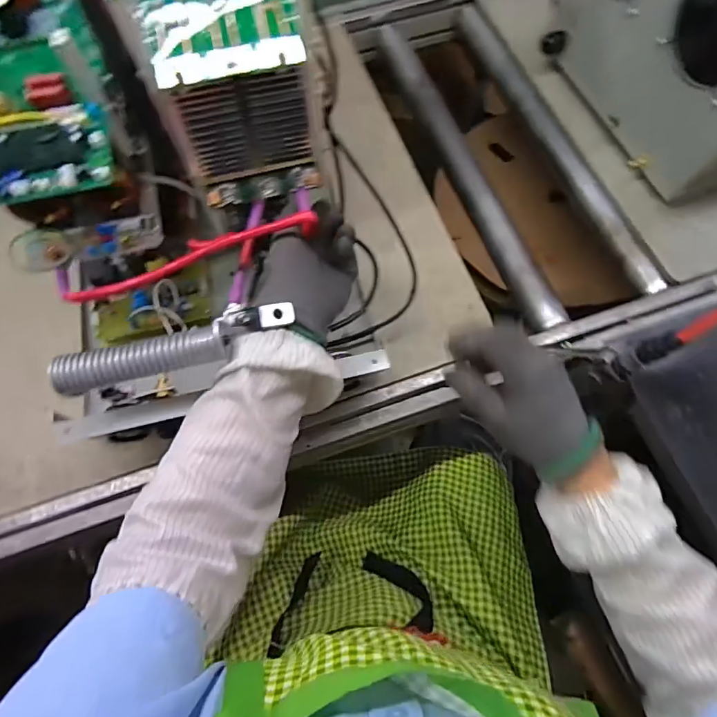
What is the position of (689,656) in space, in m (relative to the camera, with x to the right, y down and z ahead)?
(0.227, 0.204, 0.323)

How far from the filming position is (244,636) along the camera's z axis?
1.754 ft

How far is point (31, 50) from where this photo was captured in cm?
38.4

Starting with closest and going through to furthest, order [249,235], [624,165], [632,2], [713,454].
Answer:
[249,235], [713,454], [632,2], [624,165]

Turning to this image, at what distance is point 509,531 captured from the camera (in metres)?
0.600

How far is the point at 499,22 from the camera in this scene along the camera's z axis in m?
0.739

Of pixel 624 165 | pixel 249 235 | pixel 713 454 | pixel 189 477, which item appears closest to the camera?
pixel 189 477

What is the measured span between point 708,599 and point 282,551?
0.449 meters

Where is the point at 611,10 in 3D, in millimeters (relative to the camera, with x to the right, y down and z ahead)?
(309, -426, 575)

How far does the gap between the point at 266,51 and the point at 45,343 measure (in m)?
0.496

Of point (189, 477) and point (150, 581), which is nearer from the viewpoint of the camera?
point (150, 581)

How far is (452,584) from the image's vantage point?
20.86 inches

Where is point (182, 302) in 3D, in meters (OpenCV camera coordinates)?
(-0.198, -0.063, 0.529)

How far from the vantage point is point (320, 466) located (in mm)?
662

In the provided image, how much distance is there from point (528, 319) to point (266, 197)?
0.349 m

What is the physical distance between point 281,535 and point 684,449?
0.473m

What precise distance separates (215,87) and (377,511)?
0.527 metres

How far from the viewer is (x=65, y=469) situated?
19.98 inches

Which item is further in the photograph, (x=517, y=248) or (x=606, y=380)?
(x=517, y=248)

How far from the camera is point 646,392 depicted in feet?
1.684

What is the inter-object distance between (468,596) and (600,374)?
280 millimetres

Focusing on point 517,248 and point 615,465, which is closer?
point 615,465

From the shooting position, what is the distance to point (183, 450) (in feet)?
1.223
